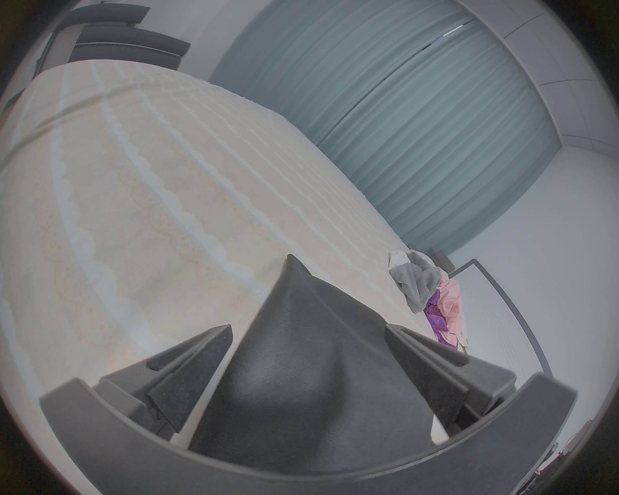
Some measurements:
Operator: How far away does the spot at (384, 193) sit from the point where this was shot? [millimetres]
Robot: about 1398 millimetres
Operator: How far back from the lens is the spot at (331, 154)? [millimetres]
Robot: about 1371 millimetres
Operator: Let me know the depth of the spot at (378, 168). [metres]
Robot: about 1.319 metres
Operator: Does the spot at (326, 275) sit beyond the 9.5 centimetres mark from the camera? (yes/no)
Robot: yes
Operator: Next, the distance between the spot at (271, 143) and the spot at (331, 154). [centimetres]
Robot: about 117.3 centimetres
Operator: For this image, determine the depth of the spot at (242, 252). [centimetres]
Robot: about 14.1 centimetres
